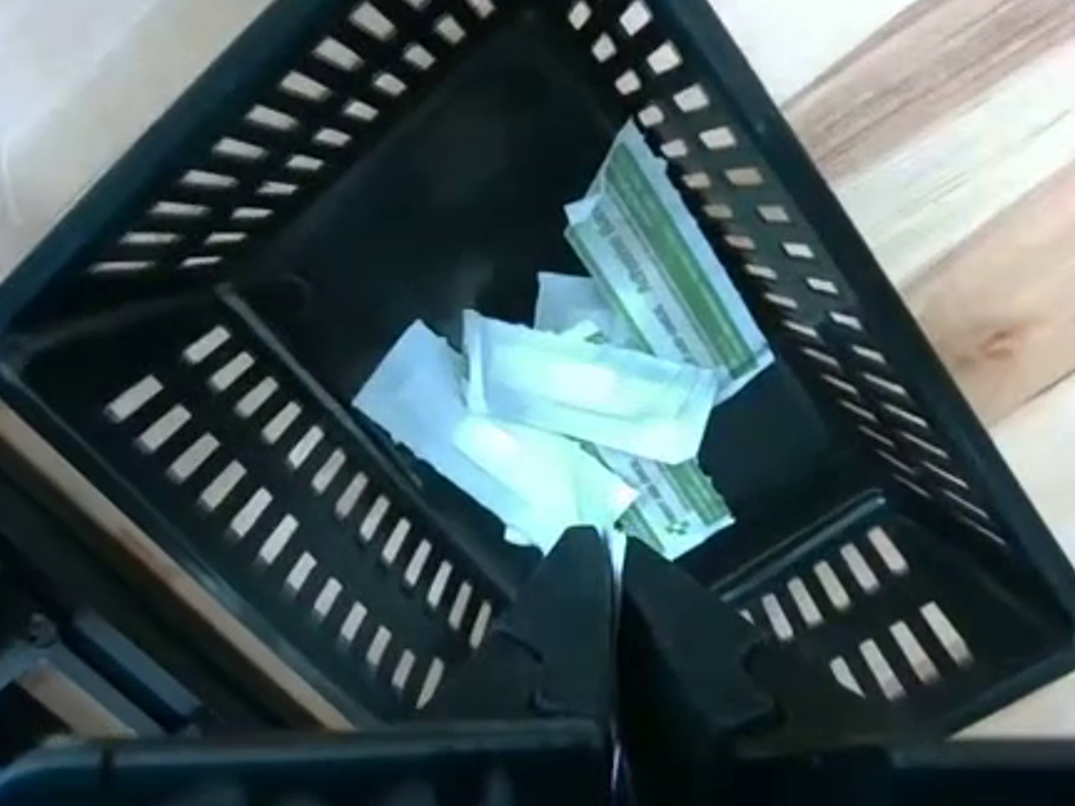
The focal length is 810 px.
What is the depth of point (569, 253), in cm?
16.1
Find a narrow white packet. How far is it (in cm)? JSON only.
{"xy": [609, 395], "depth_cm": 16.5}
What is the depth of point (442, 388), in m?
0.170
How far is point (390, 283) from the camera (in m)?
0.164
